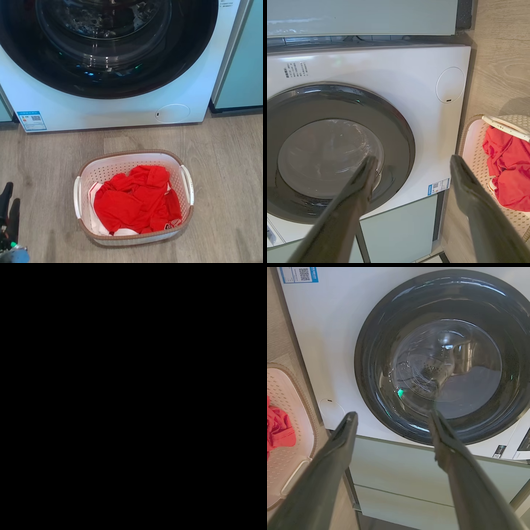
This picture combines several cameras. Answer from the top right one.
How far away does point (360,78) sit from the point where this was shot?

47.4 centimeters

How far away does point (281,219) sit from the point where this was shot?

59.7 centimeters

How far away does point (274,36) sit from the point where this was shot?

39.5 centimeters

